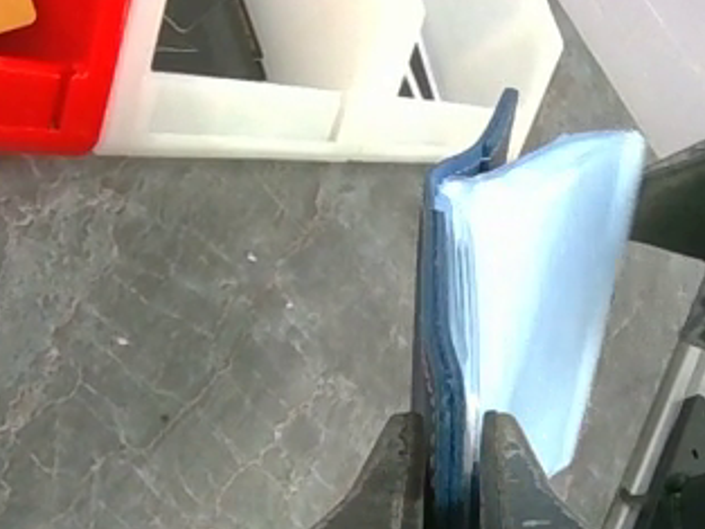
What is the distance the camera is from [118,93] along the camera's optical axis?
1.049 feet

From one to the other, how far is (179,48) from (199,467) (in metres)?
0.16

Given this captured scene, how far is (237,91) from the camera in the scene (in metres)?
0.35

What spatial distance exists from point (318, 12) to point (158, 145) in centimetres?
10.4

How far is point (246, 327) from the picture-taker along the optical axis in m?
0.38

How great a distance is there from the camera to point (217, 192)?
39.5cm

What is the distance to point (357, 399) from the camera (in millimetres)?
401

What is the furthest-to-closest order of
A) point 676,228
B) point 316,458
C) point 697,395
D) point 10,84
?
point 697,395 → point 316,458 → point 10,84 → point 676,228

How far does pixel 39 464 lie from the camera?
302mm

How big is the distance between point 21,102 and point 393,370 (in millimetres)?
190

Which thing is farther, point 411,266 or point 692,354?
point 692,354

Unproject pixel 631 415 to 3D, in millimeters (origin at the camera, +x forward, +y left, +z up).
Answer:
(541, -160, -86)

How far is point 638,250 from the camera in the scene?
2.046 ft

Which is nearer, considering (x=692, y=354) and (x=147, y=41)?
(x=147, y=41)

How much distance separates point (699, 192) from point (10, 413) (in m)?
0.21

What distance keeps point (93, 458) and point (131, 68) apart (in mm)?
123

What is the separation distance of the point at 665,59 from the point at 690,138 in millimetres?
64

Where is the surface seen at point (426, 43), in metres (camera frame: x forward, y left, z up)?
(0.518, -0.040, 0.116)

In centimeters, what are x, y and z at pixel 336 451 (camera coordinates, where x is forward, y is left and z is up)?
(38.2, 0.5, -7.4)

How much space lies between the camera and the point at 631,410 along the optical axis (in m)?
0.54

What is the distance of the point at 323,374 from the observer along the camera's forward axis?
39.4 cm

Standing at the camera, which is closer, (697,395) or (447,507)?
(447,507)

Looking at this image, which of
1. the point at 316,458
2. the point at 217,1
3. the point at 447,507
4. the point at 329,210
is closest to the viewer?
the point at 447,507
